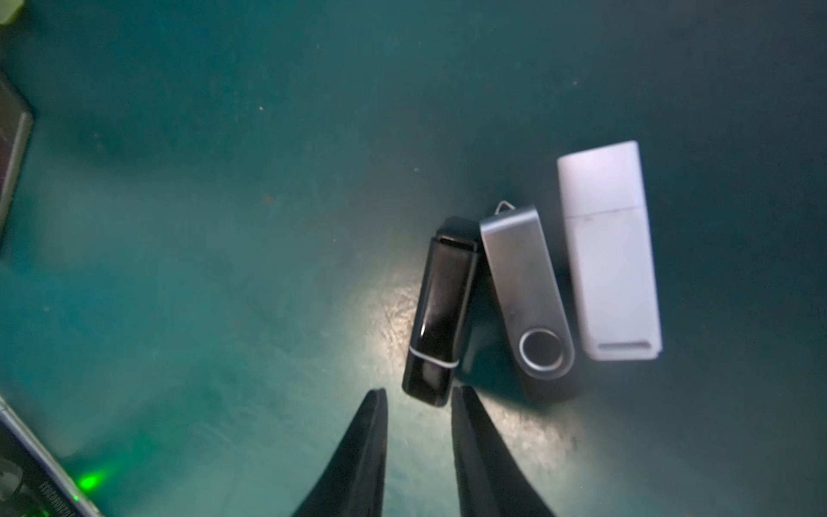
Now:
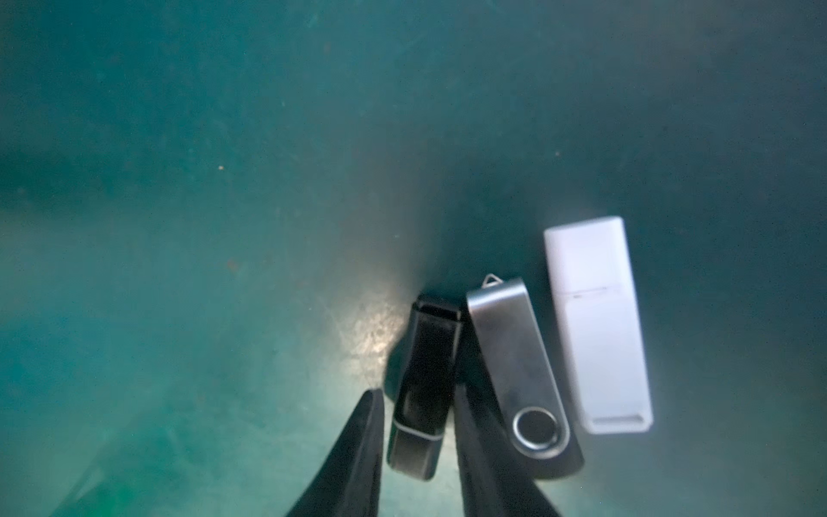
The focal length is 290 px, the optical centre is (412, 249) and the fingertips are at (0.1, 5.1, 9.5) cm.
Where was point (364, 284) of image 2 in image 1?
[386, 217]
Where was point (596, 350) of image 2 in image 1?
[605, 274]
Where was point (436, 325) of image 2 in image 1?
[453, 255]
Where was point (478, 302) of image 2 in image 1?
[490, 227]
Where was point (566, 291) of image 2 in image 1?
[576, 214]
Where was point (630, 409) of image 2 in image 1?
[638, 335]
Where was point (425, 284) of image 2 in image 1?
[445, 218]
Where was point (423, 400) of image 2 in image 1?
[437, 329]
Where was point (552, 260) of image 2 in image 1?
[564, 185]
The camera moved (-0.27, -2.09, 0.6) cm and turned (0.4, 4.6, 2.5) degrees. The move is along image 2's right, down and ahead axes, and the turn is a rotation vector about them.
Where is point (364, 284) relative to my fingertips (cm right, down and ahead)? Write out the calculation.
Same point in image 1: (386, 217)
Lens distortion: small
Corrected for the turn = (386, 217) rotated by (-0.4, -4.6, -2.5) degrees = (361, 220)
Disparity in y = 220 - 284 = -64 px
Pixels from centre = 220 - 249 = -29 px
Depth = (focal length * move down - pixels from centre * move ahead) / disparity = (290 * (-2.09) - (-29) * 0.6) / (-64) = (-606.1 - (-17.4)) / (-64) = -588.7 / (-64) = 9.2 cm
Right of the camera = (x - centre x) * depth / focal length = (364 - 412) * 9.2 / 290 = -1.5 cm
Down from the camera = (y - centre y) * depth / focal length = (284 - 249) * 9.2 / 290 = 1.1 cm
Offset = (right, down, depth) - fingertips = (-1.5, 1.1, 9.2) - (0.1, 5.1, 9.5) = (-1.6, -4.0, -0.3) cm
If I closed now, would that point be between the fingertips? no
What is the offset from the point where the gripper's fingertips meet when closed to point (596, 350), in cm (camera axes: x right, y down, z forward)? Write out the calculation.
Same point in image 1: (605, 274)
Lens distortion: small
Corrected for the turn = (605, 274) rotated by (-0.4, -4.6, -2.5) degrees = (574, 267)
Disparity in y = 267 - 350 = -83 px
Pixels from centre = 267 - 249 = 18 px
Depth = (focal length * move down - pixels from centre * move ahead) / disparity = (290 * (-2.09) - 18 * 0.6) / (-83) = (-606.1 - 10.8) / (-83) = -616.9 / (-83) = 7.4 cm
Right of the camera: about 4.7 cm
Down from the camera: about 2.4 cm
Offset = (right, down, depth) - fingertips = (4.7, 2.4, 7.4) - (0.1, 5.1, 9.5) = (4.6, -2.7, -2.1) cm
If I closed now, would that point be between the fingertips? no
